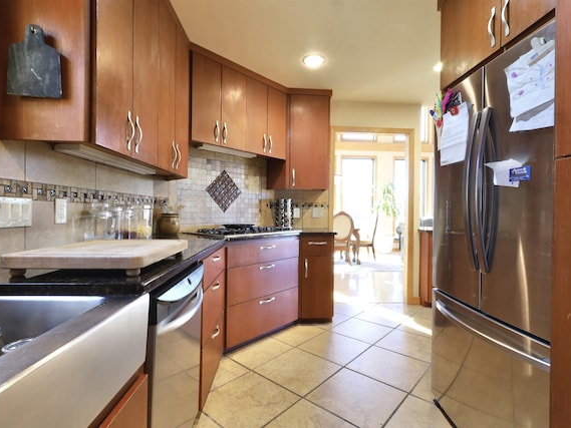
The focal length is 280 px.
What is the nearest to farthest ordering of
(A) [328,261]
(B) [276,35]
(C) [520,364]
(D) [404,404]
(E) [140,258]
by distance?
1. (E) [140,258]
2. (C) [520,364]
3. (D) [404,404]
4. (B) [276,35]
5. (A) [328,261]

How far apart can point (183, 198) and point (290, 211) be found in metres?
1.08

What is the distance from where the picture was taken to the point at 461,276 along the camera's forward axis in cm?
134

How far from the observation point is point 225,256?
78.7 inches

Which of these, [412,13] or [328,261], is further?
[328,261]

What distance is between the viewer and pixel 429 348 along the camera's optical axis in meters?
2.14

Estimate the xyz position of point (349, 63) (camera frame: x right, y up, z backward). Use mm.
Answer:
(548, 1277, -2399)

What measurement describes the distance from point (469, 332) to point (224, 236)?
152 cm

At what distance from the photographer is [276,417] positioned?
1.44m

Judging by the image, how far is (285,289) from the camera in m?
2.46

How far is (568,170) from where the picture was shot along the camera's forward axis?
812 millimetres

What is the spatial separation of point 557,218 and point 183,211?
7.80 ft

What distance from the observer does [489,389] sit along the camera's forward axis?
1153 mm

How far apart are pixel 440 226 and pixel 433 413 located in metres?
0.98

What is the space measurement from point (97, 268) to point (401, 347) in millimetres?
2143

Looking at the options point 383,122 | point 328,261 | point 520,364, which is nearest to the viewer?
point 520,364

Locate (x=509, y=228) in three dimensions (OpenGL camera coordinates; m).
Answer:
(0.87, -0.05, -1.08)

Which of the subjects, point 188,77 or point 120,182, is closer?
point 120,182

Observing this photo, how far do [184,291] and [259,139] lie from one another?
1.89m

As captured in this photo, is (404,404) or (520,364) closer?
(520,364)

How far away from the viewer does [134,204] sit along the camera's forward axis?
1787mm

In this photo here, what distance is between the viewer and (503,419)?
3.56 ft

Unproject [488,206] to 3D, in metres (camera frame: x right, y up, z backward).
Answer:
(0.85, 0.03, -1.16)
